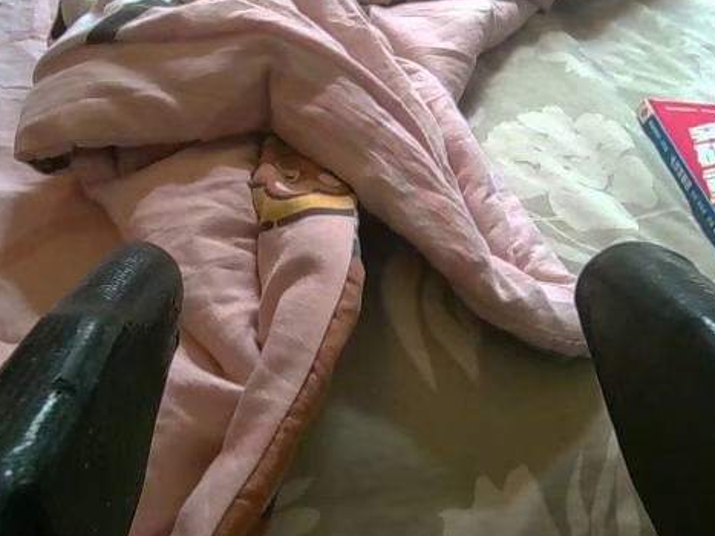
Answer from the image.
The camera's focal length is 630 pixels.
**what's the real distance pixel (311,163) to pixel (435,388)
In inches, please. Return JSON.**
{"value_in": 4.4}

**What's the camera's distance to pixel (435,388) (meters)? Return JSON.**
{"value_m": 0.275}

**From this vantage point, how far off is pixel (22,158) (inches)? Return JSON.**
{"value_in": 10.1}

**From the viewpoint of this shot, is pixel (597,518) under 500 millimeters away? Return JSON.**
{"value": true}

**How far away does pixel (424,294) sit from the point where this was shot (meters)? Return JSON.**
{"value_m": 0.297}

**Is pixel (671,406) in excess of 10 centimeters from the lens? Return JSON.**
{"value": false}

